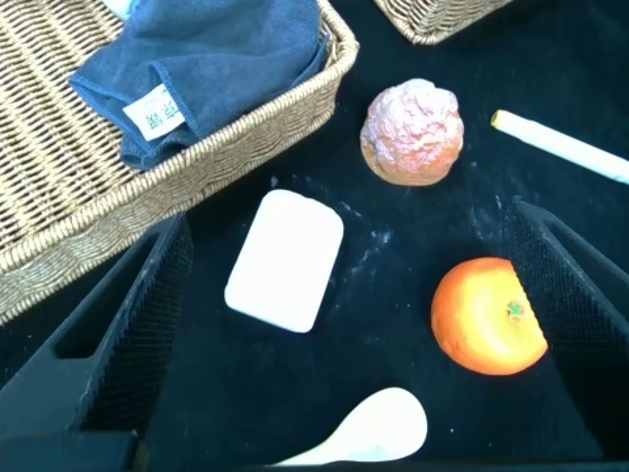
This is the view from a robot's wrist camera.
dist the spoon at (x=380, y=433) to the white soap bar at (x=282, y=270)? Reply in plain English.
I'd say 11.8 cm.
width of the white soap bar at (x=282, y=270)? Reply in plain English.
The white soap bar at (x=282, y=270): about 5.8 cm.
How long is the white soap bar at (x=282, y=270) at its longest point? Reply in plain English.
It's 8.4 cm long.
